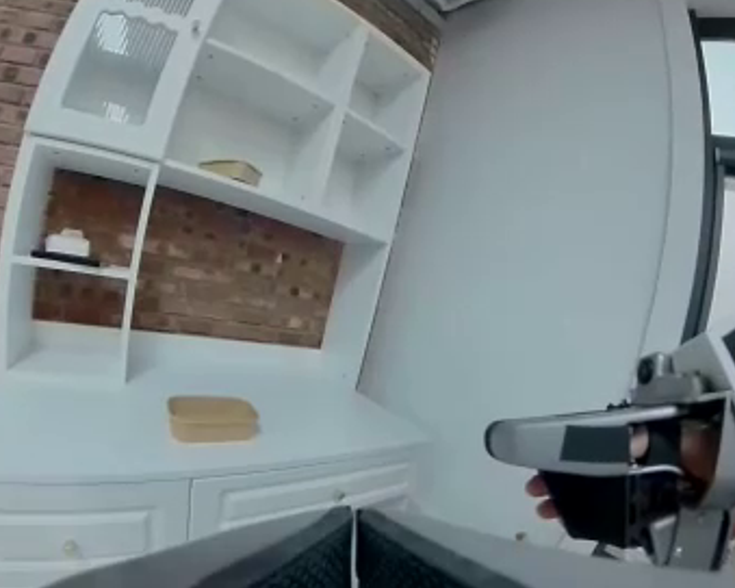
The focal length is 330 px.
### Please tell me the depth of pixel [63, 300] as seen from the camera. In millimeters, please.
roughly 739 mm

### From the camera, how far is pixel [230, 482] in millimeters?
roughly 455 mm

### Can you estimate how far pixel [621, 317] is from pixel [230, 482] in millimeters?
roughly 1049 mm

### What is the Euclidean distance between pixel [63, 300] and pixel [497, 335] in millimeters?
roughly 1379 mm

### Along the viewing direction, how far away is pixel [497, 335] in millimeters?
roughly 1091 mm

### Need to know the nearer one: pixel [417, 55] or pixel [512, 176].
pixel [512, 176]

### Estimate the true distance between pixel [512, 176] and pixel [417, 55]. In millimeters, please.
roughly 922 mm

